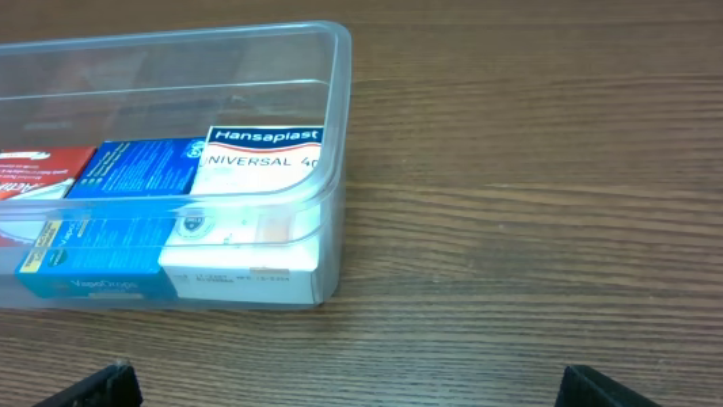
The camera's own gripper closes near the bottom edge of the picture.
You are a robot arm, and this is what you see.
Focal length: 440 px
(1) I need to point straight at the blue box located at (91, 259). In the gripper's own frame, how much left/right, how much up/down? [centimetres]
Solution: left by 13.1 cm, down by 3.8 cm
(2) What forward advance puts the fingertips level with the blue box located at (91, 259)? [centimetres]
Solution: 12.8 cm
